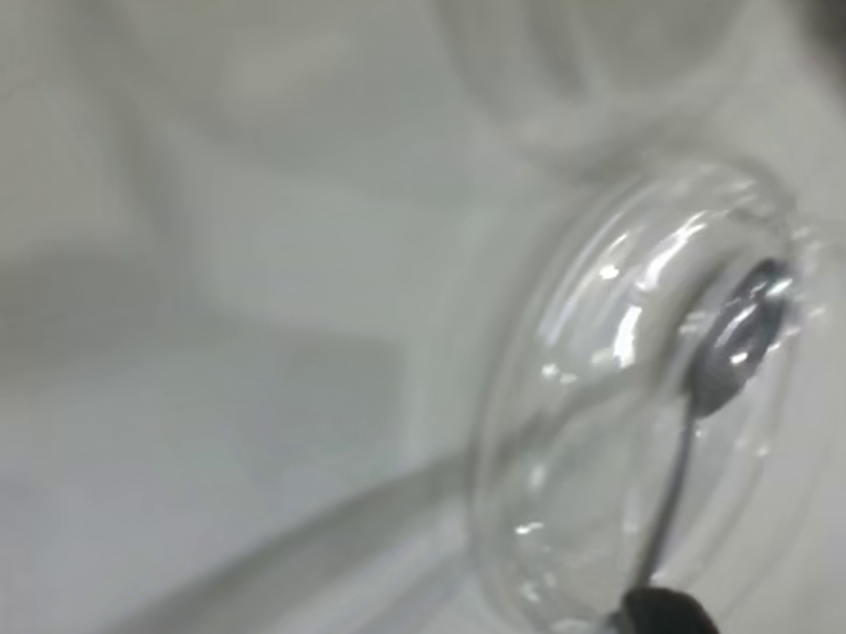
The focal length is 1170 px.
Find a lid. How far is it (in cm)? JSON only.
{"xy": [581, 411], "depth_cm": 21.3}
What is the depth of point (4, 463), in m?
0.13
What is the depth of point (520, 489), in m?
0.21
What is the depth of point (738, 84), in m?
0.22
